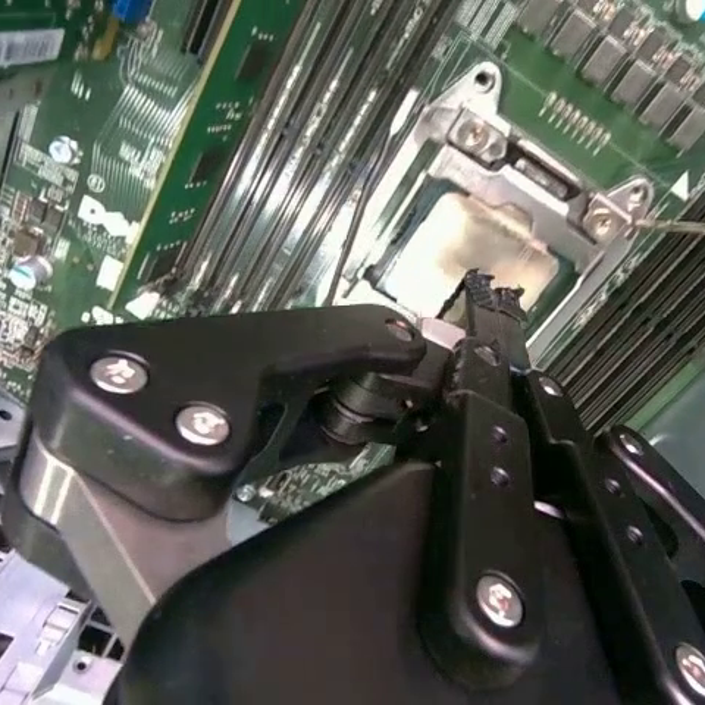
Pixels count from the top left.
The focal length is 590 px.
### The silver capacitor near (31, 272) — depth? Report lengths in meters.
0.183 metres

